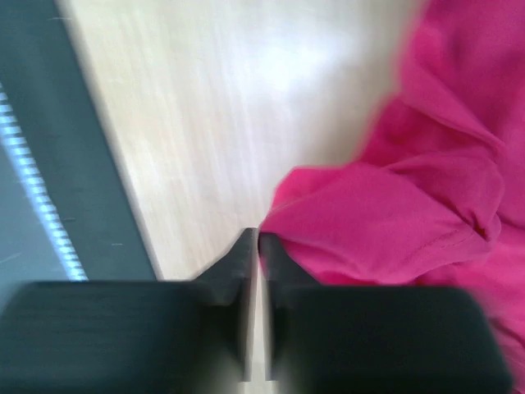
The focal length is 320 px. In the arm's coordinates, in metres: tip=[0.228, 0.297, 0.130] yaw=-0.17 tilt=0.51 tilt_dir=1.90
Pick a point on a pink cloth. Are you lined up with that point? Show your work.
Pink cloth: at (426, 189)
Where the gripper would land: (299, 158)
Error right in the image ≈ 0.082 m
Error up in the image ≈ 0.005 m (measured parallel to the ground, though from here the point appears below the landing spot)
Image right, in the arm's axes = (cos(yaw), sin(yaw)) = (cos(-0.17), sin(-0.17)) = (0.986, -0.169)
Image up, in the arm's axes = (-sin(yaw), cos(yaw)) = (0.169, 0.986)
Move = error right · image right + error up · image up = 0.082 · (0.986, -0.169) + 0.005 · (0.169, 0.986) = (0.082, -0.009) m
New position = tip + move = (0.228, 0.297) + (0.082, -0.009) = (0.310, 0.288) m
Distance to move = √(0.082² + (-0.009)²) = 0.082 m
Lined up (within 0.02 m)? 0.082 ≥ 0.02, so no
